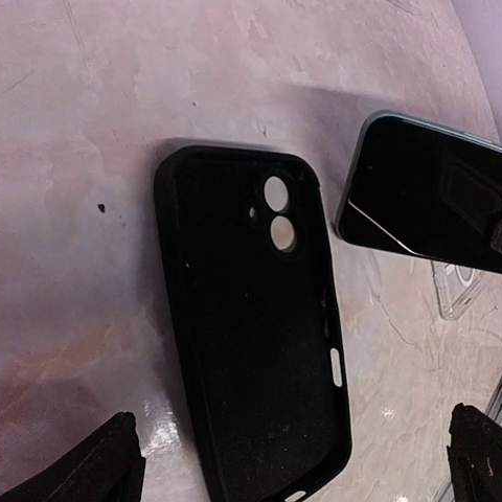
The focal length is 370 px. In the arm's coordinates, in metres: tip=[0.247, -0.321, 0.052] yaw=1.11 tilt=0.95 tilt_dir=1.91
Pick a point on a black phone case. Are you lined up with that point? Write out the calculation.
Black phone case: at (254, 305)
Going straight down, the gripper lands at: (212, 407)
Offset right in the picture: about 0.020 m
Offset up in the picture: about 0.038 m
Picture right, in the arm's axes = (cos(yaw), sin(yaw)) = (cos(1.11), sin(1.11)) = (0.445, 0.896)
Picture up, in the arm's axes = (-sin(yaw), cos(yaw)) = (-0.896, 0.445)
Move = offset right * picture right + offset up * picture up = 0.020 * (0.445, 0.896) + 0.038 * (-0.896, 0.445) = (-0.025, 0.035) m
Goal = tip + move = (0.247, -0.321) + (-0.025, 0.035) = (0.222, -0.286) m
Distance to move = sqrt((-0.025)^2 + 0.035^2) = 0.043 m
Lined up (within 0.02 m)? 0.043 >= 0.02, so no
